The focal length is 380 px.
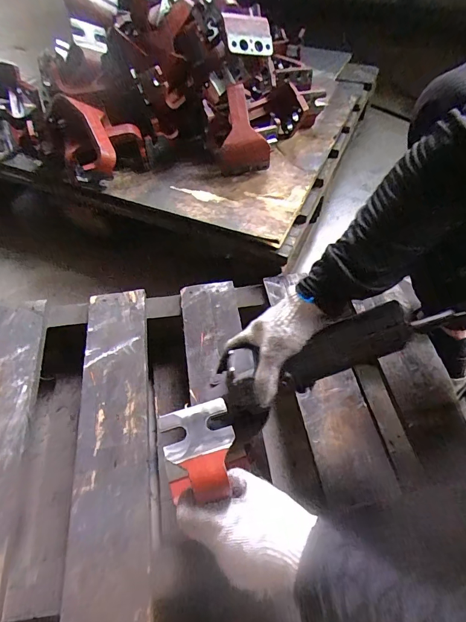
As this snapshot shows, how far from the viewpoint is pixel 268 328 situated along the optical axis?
1.433 feet

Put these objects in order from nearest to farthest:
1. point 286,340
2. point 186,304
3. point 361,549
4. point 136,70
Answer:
point 361,549, point 286,340, point 186,304, point 136,70

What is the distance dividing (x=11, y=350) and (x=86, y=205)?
1.201ft

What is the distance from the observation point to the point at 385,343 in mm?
450

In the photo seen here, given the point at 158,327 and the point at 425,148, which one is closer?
the point at 425,148

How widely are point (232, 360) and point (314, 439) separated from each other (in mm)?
182

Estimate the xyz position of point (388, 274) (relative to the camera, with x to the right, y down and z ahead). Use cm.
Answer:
(17.1, -4.0, 41.5)

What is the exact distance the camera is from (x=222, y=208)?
759 millimetres

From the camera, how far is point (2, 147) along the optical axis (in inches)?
34.18

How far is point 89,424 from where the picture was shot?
1.813 feet

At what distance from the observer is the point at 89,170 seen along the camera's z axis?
754 mm

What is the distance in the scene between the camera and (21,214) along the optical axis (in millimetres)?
988

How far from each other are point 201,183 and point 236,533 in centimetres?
66.3

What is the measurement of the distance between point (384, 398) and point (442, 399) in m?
0.079

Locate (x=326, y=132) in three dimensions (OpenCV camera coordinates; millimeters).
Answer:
(227, -431, 913)

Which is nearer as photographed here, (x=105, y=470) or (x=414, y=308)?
(x=414, y=308)

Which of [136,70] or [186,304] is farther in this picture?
[136,70]

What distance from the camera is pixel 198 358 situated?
612 millimetres

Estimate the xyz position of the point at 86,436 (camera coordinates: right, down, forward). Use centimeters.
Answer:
(-20.9, 17.9, 54.1)

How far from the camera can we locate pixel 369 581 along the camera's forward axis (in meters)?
0.289

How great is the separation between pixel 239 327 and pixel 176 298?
13.7 centimetres

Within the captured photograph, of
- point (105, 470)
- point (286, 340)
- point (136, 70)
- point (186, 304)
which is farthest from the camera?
point (136, 70)

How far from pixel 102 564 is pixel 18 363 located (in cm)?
33.8
